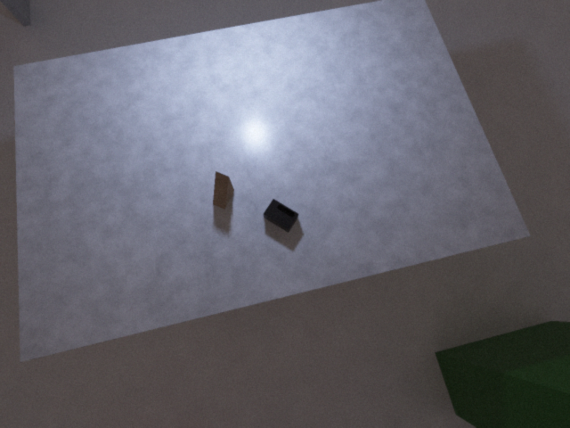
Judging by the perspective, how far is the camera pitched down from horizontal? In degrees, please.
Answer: 74°
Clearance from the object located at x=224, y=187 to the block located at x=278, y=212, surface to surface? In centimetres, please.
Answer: 14.6 cm
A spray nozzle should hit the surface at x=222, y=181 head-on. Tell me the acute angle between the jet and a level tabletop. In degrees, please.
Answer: 31°
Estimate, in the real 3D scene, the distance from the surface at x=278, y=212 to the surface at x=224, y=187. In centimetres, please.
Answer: 20.8 cm
